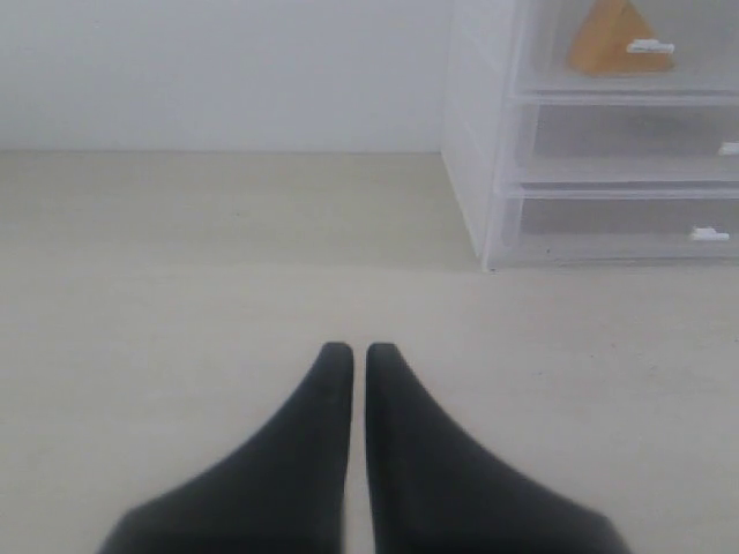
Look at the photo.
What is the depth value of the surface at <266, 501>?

Approx. 5.9 centimeters

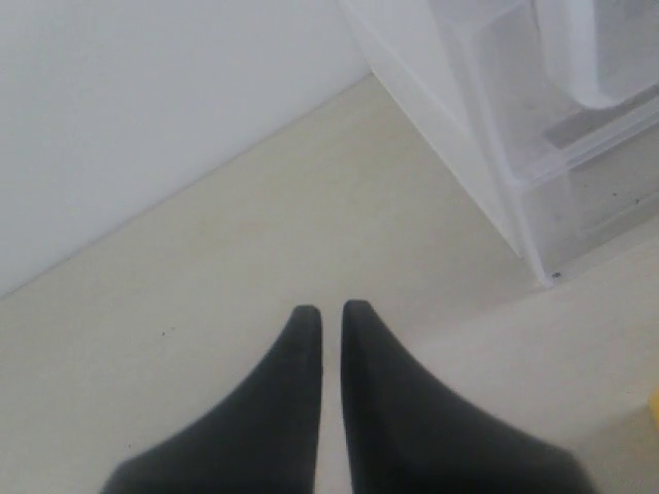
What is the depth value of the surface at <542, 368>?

Approx. 22.4 centimeters

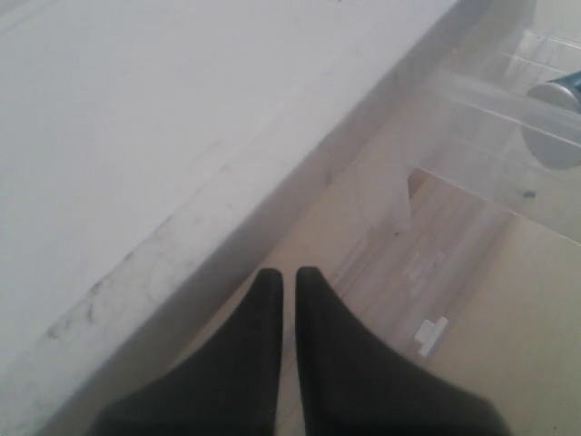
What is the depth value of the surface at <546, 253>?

Approx. 31.4 centimeters

